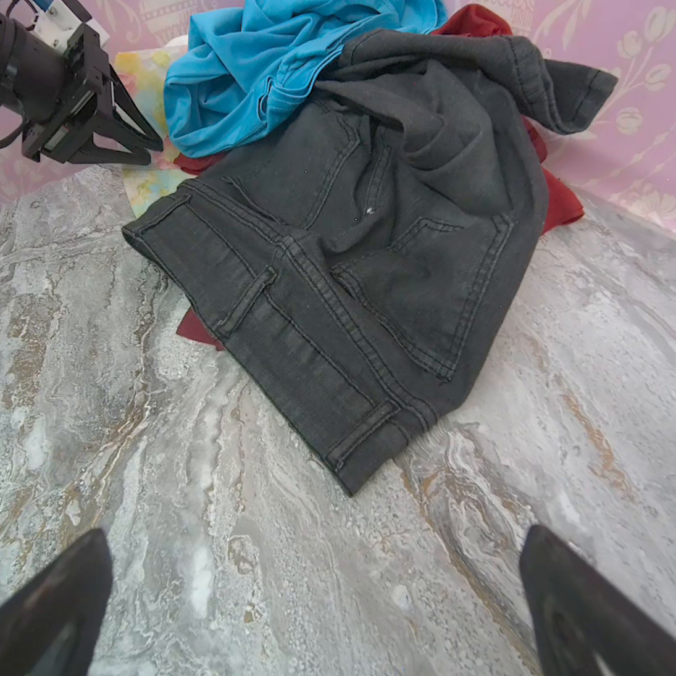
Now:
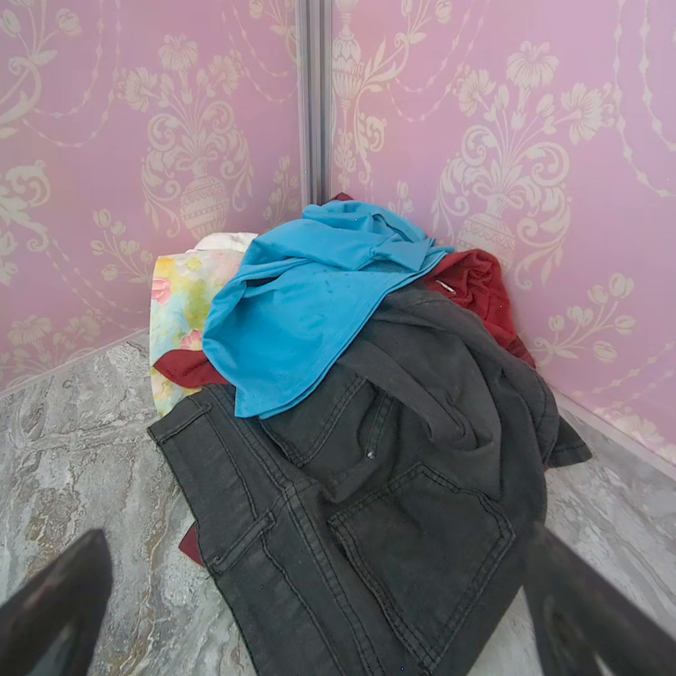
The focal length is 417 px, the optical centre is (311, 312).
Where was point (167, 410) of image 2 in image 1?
[144, 210]
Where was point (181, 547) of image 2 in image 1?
[174, 331]
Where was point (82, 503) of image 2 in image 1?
[64, 304]
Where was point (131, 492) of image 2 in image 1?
[115, 292]
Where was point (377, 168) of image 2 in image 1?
out of view
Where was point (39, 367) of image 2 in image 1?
[6, 201]
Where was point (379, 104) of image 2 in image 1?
out of view
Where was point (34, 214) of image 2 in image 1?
out of view
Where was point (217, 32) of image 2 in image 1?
out of view
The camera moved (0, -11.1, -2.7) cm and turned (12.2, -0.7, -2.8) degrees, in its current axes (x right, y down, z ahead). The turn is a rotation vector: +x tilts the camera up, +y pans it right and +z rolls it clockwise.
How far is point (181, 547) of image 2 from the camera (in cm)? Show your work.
Match in image 1: (174, 331)
Lens distortion: small, but non-square pixels can throw off triangulation
Depth ≈ 36.7 cm
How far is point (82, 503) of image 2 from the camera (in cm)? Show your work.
Match in image 1: (64, 304)
Lens distortion: small, but non-square pixels can throw off triangulation
Depth ≈ 40.1 cm
